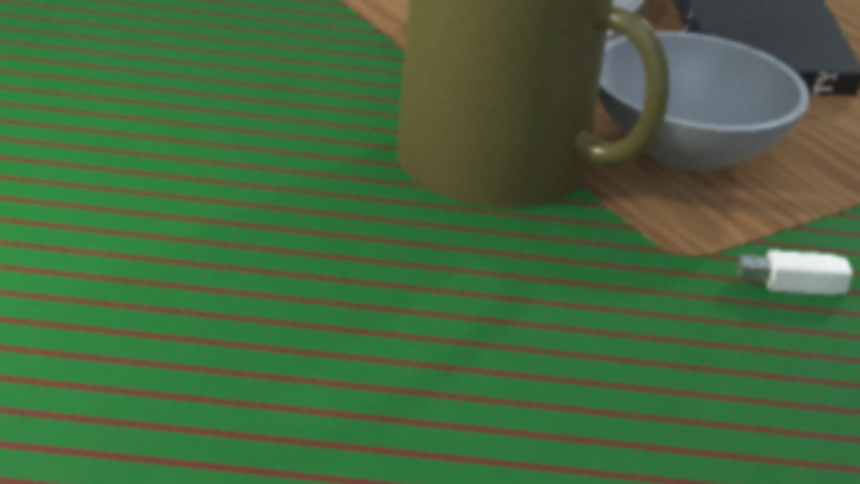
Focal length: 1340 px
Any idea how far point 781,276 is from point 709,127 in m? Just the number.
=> 0.075
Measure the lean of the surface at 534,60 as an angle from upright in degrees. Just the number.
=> 0
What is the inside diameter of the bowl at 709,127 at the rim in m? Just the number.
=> 0.093
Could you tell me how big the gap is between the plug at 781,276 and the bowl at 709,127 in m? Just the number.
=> 0.057
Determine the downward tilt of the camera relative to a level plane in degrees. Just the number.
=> 33
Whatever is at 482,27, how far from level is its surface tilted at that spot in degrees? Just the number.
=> 90
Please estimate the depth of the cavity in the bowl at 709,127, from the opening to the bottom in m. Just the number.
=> 0.035
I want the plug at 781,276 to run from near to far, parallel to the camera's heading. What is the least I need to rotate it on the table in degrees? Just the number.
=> 88
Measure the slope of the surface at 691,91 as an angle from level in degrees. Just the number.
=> 46
